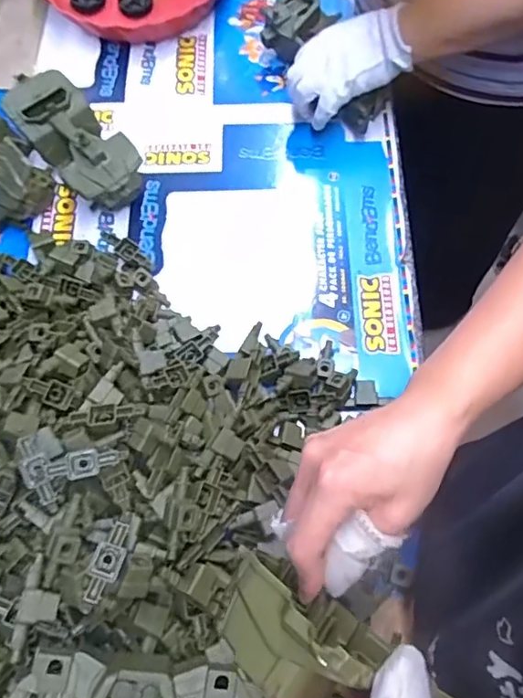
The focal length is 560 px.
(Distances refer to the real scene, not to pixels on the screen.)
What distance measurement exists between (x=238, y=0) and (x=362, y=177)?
320 millimetres

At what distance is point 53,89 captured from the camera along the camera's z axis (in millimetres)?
613

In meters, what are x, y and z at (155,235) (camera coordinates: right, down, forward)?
(-0.116, -0.125, 0.615)

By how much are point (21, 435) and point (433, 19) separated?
1.653ft

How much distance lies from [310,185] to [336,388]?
0.25 m

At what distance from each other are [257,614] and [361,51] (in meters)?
0.53

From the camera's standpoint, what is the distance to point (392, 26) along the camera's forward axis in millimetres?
551

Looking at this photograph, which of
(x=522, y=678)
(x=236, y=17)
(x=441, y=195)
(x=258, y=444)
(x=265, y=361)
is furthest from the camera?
(x=441, y=195)

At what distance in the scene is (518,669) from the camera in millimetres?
268

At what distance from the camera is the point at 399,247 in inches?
23.43

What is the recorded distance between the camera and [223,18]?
71.8 cm

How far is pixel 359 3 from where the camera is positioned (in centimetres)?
66.5

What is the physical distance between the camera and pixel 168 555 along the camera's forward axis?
1.426ft

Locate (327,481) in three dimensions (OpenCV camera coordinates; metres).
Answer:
(0.032, 0.064, 0.272)

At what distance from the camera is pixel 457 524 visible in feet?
1.16

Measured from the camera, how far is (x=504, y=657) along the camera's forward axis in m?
0.27

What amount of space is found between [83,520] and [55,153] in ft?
1.31

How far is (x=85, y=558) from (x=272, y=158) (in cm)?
46.3

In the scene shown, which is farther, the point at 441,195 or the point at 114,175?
the point at 441,195

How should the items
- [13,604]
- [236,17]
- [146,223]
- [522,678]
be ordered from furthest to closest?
[236,17]
[146,223]
[13,604]
[522,678]

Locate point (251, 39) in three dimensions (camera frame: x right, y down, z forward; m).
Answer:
(-0.012, -0.393, 0.701)

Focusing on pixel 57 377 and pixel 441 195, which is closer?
pixel 57 377
